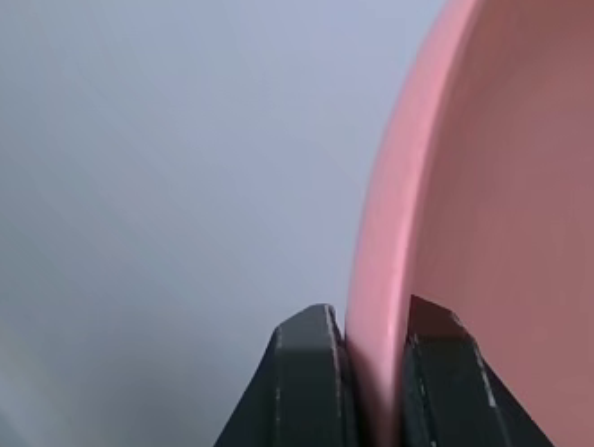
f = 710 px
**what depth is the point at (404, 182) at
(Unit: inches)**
Somewhere near 3.3 in.

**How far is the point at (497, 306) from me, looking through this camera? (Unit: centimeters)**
I'd say 12.8 cm.

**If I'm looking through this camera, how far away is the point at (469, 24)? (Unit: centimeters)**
9.1 cm, roughly.

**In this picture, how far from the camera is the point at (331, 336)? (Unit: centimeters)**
Its depth is about 7.8 cm.

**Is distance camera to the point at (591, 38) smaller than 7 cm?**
No

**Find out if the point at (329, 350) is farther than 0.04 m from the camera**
Yes

